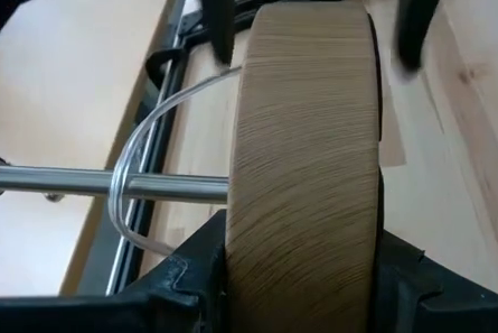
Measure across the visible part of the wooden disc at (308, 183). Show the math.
Actual span ≈ 3.2 cm
Opposite edges: (230, 180), (378, 187)
Span in pixels = √((378 − 230)² + (187 − 180)²) = 148 px
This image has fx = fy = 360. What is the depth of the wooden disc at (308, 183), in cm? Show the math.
Depth = focal length × actual span ÷ span in pixels = 360 × 3.2 ÷ 148 = 7.8 cm
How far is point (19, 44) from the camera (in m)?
1.124
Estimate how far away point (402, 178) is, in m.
0.376
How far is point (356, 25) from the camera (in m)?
0.095
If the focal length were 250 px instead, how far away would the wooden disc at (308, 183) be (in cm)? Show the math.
Depth = focal length × actual span ÷ span in pixels = 250 × 3.2 ÷ 148 = 5.4 cm
